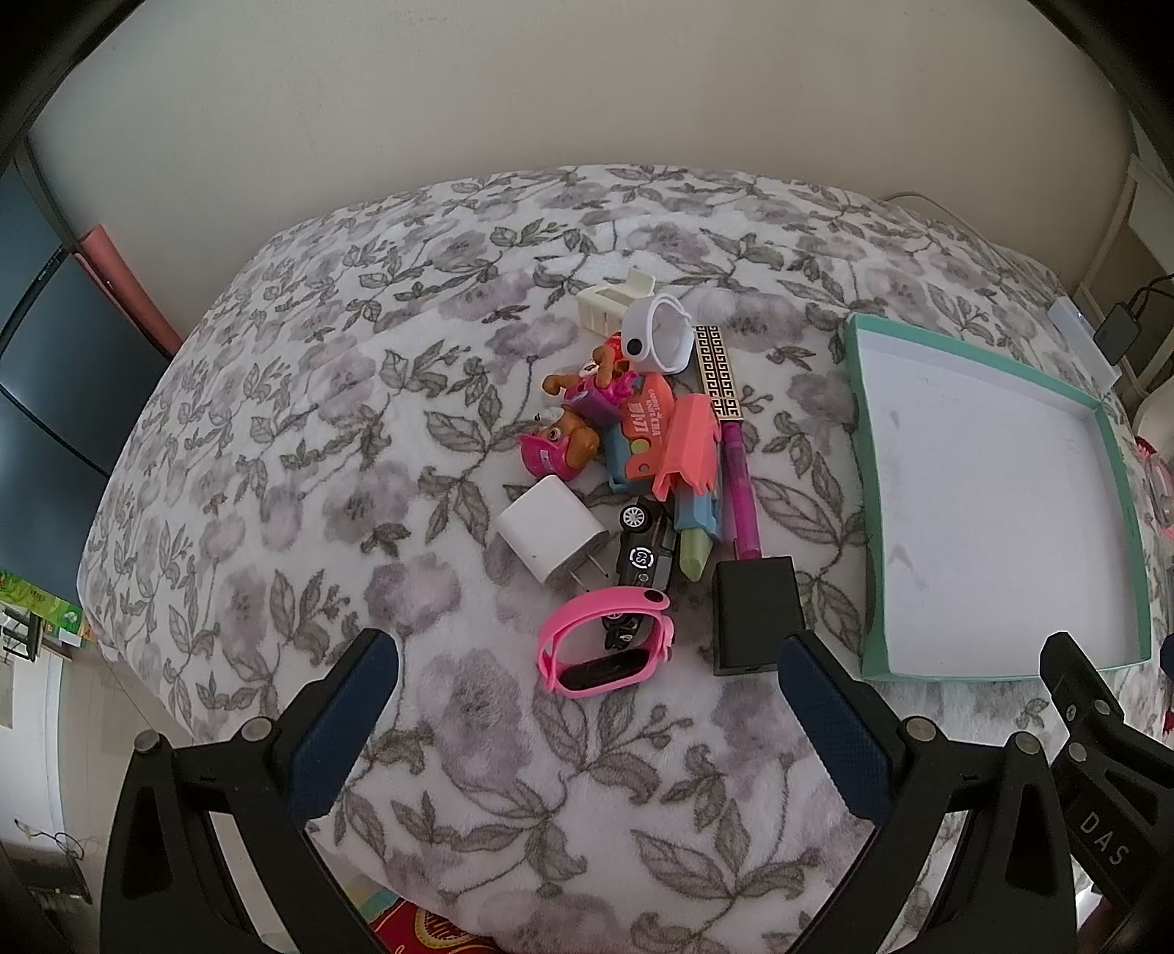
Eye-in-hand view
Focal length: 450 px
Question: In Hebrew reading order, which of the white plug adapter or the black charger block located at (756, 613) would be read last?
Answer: the white plug adapter

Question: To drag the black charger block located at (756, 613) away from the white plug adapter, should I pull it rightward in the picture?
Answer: yes

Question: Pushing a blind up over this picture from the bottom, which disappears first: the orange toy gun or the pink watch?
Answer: the pink watch

